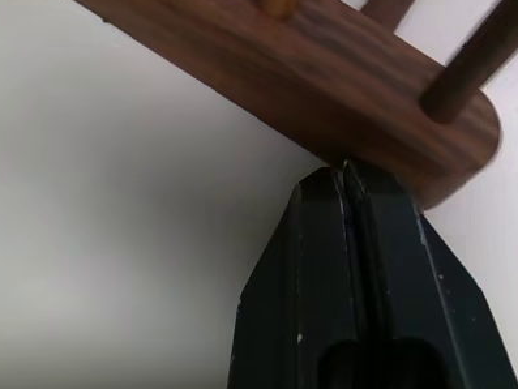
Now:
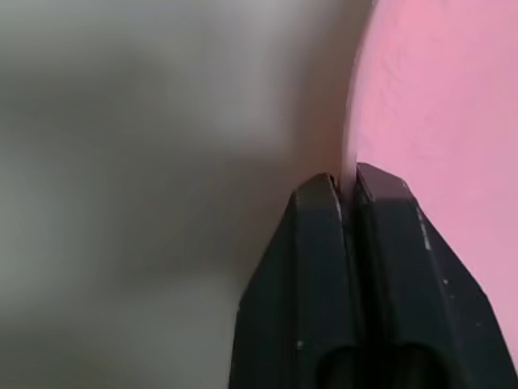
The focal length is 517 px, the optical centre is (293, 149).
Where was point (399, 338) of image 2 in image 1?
on the gripper
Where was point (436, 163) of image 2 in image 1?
out of view
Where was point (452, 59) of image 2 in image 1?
out of view
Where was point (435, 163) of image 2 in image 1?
out of view
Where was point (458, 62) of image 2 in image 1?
out of view
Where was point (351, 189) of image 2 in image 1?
on the gripper
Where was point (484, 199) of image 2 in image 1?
out of view
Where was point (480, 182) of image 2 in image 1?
out of view
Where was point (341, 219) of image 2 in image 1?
on the gripper
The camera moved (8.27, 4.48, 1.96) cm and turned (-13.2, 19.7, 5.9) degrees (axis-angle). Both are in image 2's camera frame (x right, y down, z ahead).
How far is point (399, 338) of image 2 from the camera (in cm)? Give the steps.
Match in image 1: it moves with the camera, so can't triangulate
Estimated depth ~ 5.9 cm
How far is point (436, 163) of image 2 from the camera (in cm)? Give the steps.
Match in image 1: out of view, so can't triangulate
Estimated depth ~ 12.2 cm
